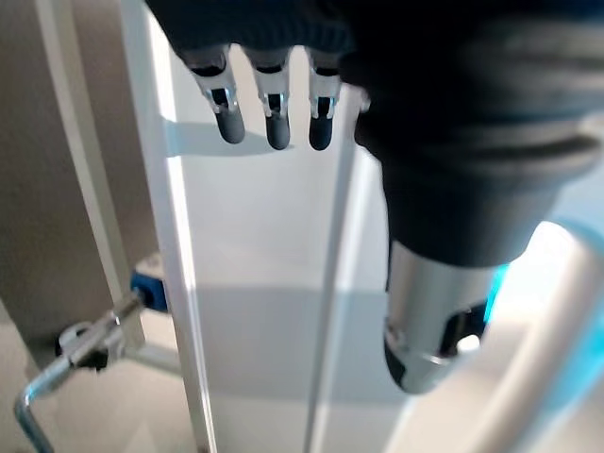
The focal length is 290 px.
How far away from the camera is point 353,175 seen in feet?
0.519

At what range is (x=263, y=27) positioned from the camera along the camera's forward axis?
0.061 m

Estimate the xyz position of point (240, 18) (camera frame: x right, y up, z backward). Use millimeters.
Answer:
(-14, 45, -59)

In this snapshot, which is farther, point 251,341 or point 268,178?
point 251,341

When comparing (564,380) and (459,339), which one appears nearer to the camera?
(459,339)

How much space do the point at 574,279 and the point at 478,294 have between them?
4.81 inches

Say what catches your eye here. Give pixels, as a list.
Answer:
- white bed panel (265,245)

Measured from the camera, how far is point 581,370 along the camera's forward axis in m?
0.152

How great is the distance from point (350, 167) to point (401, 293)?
0.102 meters

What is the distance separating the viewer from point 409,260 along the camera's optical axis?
6.3cm

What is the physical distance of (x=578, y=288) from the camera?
141 mm

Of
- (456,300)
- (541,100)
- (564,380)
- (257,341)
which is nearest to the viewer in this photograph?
(541,100)

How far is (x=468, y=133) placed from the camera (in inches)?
1.80

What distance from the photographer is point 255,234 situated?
196 millimetres

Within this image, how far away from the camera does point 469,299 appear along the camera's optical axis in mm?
62

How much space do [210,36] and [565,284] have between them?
0.181m

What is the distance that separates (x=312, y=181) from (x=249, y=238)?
61 millimetres

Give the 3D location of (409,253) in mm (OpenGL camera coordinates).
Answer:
(21, -2, -62)
